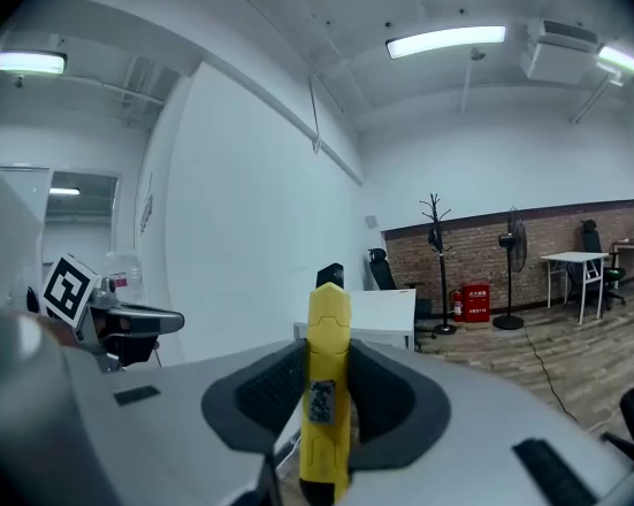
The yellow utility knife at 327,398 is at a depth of 9.3 cm.
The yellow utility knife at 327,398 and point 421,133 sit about 334.1 cm from each other.
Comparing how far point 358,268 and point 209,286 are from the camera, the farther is point 358,268.
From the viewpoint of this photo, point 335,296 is 11.4 cm away.
